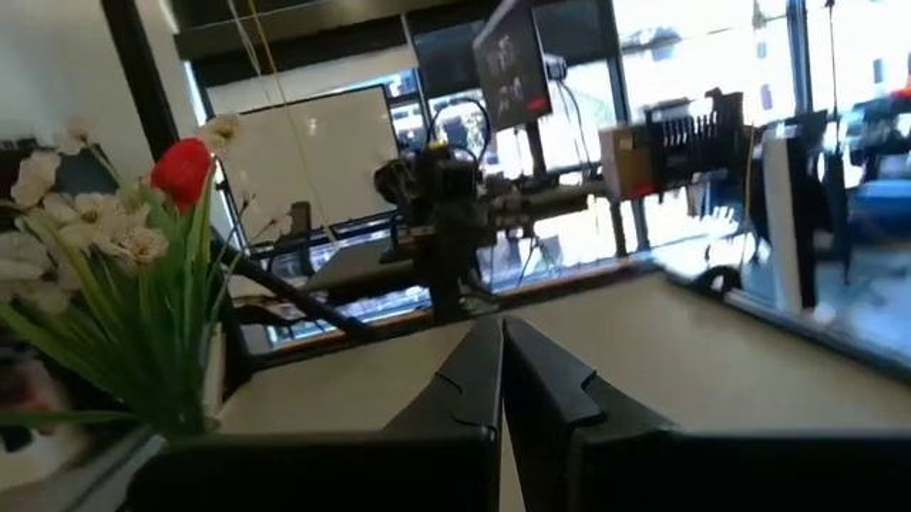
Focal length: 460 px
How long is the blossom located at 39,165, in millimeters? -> around 33 millimeters
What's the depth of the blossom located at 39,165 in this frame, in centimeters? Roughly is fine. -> around 26 centimeters
